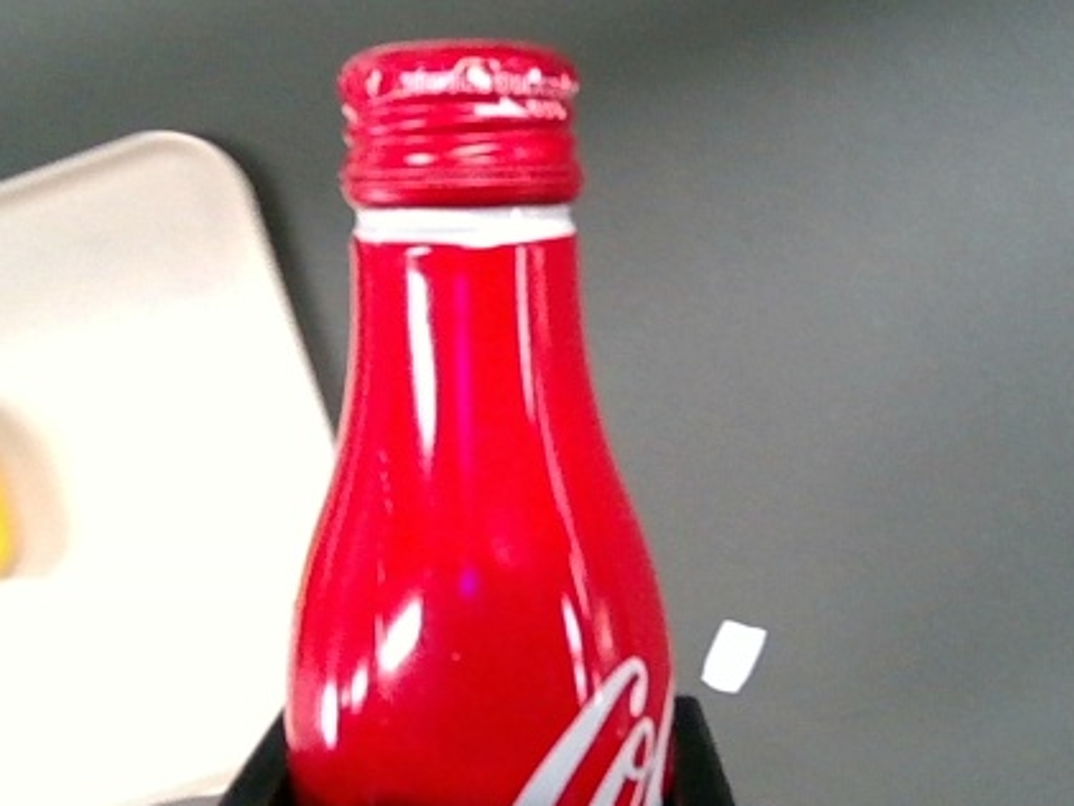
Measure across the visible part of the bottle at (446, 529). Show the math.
True span ≈ 4.0 cm
Opposite edges: (317, 529), (639, 529)
Span in pixels = 639 - 317 = 322 px
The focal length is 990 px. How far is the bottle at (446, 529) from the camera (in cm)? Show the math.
Distance = focal length * true span / span in pixels = 990 * 4.0 / 322 = 12.3 cm
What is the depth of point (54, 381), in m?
0.409
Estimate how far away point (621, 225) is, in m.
0.397
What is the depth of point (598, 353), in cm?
40.1
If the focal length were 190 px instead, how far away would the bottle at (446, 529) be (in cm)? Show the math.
Distance = focal length * true span / span in pixels = 190 * 4.0 / 322 = 2.4 cm
